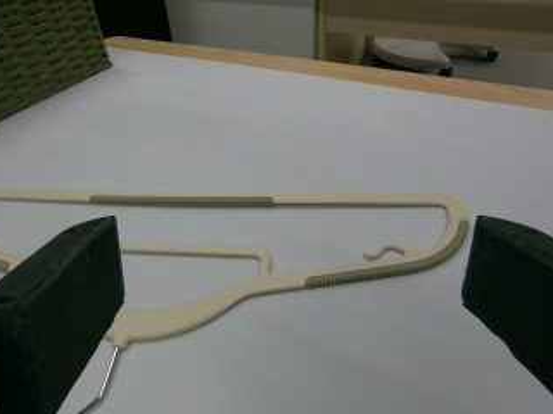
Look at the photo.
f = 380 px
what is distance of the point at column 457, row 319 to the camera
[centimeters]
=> About 20.4 cm from the camera.
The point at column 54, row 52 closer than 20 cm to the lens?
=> no
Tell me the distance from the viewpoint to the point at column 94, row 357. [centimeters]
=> 19.6 cm.
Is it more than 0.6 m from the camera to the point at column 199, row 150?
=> no
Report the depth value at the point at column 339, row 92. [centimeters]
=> About 41.6 cm.
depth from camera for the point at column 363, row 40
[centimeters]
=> About 189.1 cm from the camera.
